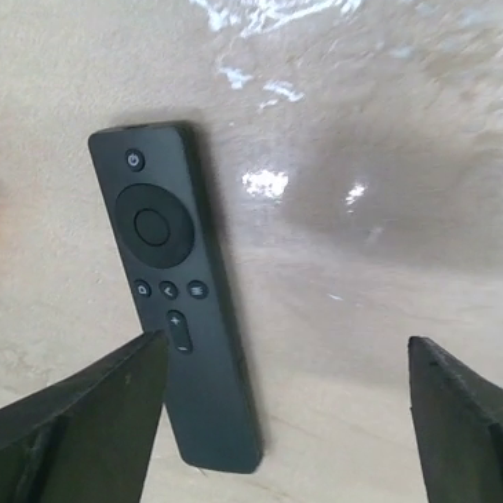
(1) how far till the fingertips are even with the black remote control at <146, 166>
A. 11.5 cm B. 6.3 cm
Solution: B. 6.3 cm
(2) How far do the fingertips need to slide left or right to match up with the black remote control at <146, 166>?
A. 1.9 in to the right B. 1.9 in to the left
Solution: B. 1.9 in to the left
